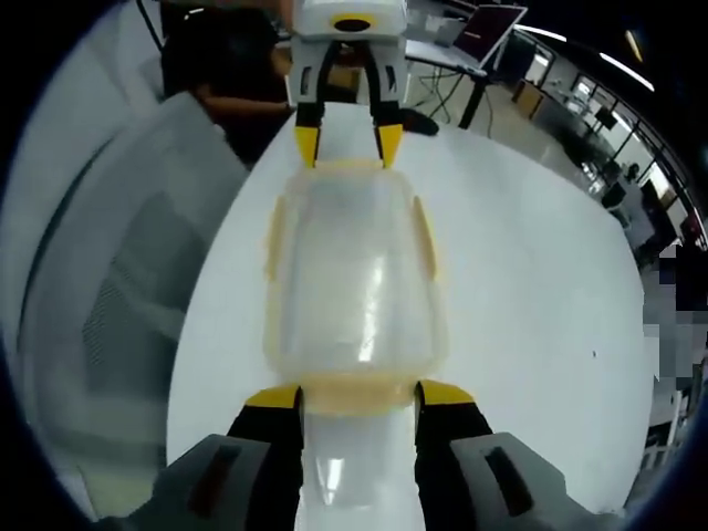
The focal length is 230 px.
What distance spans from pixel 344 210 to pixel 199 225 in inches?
7.36

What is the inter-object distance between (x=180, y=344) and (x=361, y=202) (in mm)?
239

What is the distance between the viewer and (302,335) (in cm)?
16.9

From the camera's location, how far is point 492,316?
236 millimetres

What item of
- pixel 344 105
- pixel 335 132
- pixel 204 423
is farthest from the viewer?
pixel 344 105

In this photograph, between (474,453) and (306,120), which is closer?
(474,453)

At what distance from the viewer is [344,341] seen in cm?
16.7

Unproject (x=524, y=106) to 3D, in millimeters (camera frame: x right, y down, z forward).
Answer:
(3129, -3088, 2686)

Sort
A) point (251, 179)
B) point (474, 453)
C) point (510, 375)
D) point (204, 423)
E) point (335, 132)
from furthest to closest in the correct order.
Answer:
point (335, 132) → point (251, 179) → point (510, 375) → point (204, 423) → point (474, 453)

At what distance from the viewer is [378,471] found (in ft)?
0.510

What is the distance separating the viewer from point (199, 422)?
153mm

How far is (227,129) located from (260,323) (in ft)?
2.222

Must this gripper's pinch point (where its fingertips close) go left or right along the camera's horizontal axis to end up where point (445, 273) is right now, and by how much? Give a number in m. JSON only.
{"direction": "right", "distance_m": 0.088}

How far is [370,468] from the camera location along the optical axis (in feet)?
0.514

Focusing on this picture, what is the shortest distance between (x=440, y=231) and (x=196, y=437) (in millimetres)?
367

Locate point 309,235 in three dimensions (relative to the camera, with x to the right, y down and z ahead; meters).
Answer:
(-0.043, -0.033, 0.205)

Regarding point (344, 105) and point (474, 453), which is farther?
point (344, 105)

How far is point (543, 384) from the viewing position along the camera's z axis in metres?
0.200

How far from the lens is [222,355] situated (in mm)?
189

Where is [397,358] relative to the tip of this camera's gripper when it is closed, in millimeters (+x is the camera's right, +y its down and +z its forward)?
(19, 10, 37)

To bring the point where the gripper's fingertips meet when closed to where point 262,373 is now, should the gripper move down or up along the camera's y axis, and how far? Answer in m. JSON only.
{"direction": "down", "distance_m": 0.038}

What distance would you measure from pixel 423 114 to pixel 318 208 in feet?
1.154

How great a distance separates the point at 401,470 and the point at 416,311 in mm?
156

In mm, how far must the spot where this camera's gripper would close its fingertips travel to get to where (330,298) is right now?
73

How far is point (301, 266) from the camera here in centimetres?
19.4

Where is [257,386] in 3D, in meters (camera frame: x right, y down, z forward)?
(-0.092, 0.105, 0.181)

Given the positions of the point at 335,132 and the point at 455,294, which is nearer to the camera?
the point at 455,294
